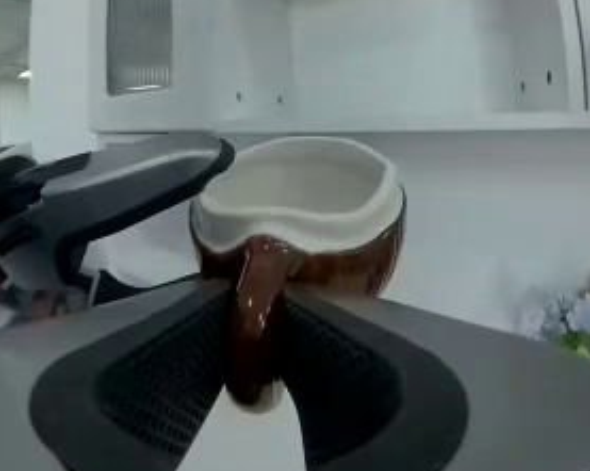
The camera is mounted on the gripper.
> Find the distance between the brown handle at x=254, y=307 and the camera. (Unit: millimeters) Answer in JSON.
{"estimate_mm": 109}
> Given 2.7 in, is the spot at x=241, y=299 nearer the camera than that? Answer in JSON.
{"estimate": false}
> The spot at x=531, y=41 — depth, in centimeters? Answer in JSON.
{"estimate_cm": 30.0}
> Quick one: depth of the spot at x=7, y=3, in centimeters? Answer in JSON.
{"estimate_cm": 181.4}
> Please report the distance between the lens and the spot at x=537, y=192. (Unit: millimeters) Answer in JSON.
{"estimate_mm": 470}
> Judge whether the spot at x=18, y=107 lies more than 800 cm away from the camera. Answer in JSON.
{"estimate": false}
